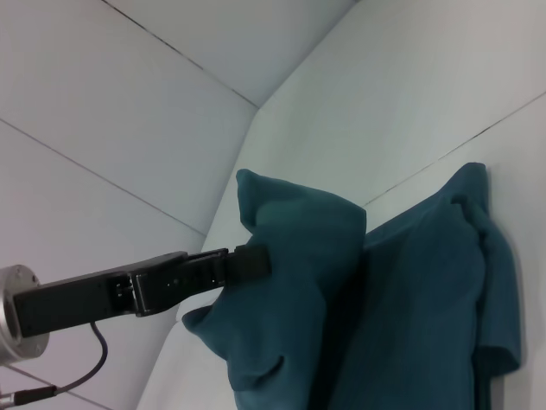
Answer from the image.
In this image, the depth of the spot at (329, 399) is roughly 41.4 centimeters.
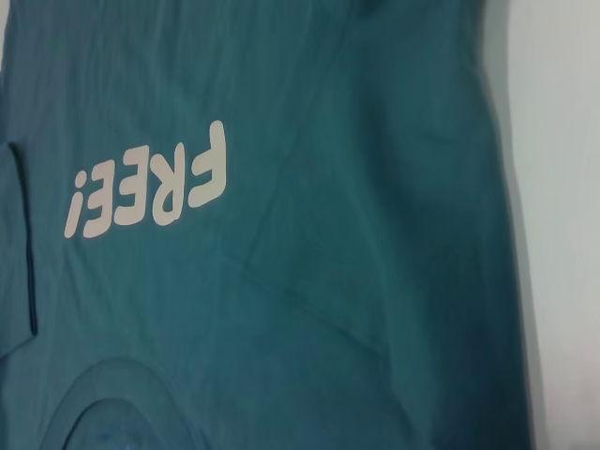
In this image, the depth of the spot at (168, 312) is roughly 33.1 centimeters.
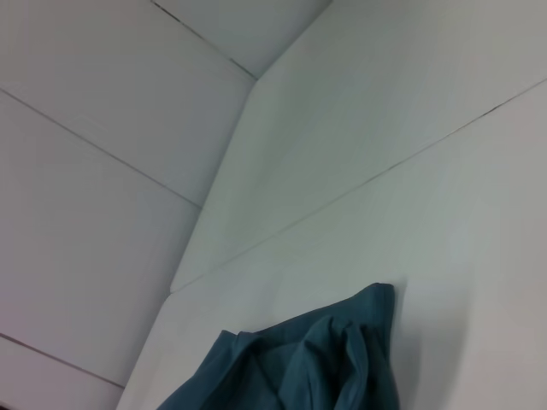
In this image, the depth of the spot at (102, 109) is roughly 102.2 centimeters.
